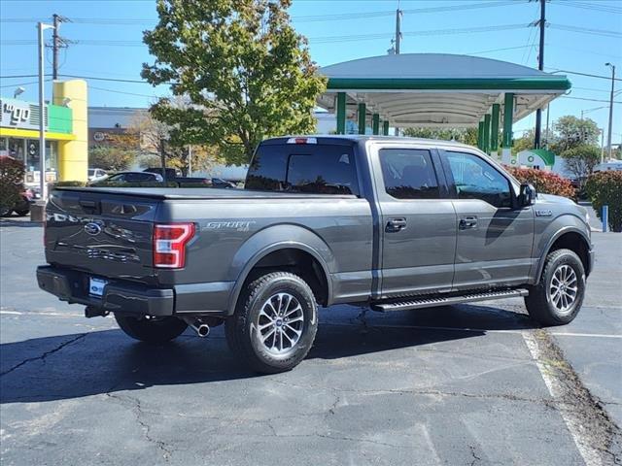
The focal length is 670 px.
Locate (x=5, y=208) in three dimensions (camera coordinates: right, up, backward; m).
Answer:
(-10.29, 0.83, -22.41)

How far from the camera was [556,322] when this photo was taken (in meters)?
7.56

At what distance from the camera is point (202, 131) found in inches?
804

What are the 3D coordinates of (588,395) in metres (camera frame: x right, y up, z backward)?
(2.19, -1.28, -5.24)

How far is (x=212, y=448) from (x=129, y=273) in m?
1.57

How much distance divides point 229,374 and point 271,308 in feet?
2.30

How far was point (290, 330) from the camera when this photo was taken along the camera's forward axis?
571cm

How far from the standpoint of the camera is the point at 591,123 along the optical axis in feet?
251

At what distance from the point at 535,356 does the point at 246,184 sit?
3.54 metres

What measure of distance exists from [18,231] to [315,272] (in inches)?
578

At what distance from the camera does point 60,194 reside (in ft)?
18.8

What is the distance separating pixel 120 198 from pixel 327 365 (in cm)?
235

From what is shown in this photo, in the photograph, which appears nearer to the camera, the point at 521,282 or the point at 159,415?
the point at 159,415

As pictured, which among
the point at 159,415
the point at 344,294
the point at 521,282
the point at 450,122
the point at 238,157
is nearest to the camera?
the point at 159,415

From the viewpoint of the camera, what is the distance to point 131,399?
5078mm

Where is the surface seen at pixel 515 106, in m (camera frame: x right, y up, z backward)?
(7.79, 4.83, -25.34)

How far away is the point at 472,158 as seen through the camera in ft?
23.2

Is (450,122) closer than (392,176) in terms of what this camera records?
No

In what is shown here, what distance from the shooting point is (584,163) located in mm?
60094

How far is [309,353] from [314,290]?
0.70 m

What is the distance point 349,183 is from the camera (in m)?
6.28

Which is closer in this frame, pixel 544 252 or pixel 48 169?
pixel 544 252

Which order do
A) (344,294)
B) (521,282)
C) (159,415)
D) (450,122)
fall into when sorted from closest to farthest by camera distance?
(159,415) → (344,294) → (521,282) → (450,122)
